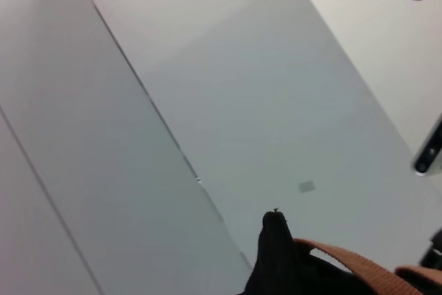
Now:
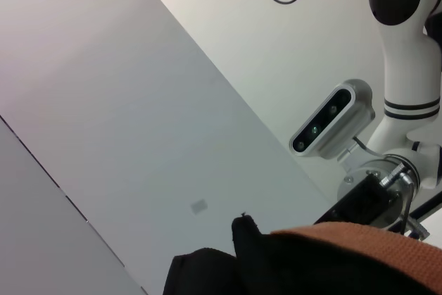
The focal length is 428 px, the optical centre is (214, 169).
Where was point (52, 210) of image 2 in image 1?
[172, 169]
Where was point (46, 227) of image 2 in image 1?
[167, 183]
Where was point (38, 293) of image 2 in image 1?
[156, 237]
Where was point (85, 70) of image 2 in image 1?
[218, 43]
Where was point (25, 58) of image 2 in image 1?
[167, 28]
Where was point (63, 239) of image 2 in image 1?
[179, 195]
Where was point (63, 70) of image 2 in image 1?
[198, 42]
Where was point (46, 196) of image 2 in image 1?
[168, 155]
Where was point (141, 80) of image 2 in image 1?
[268, 58]
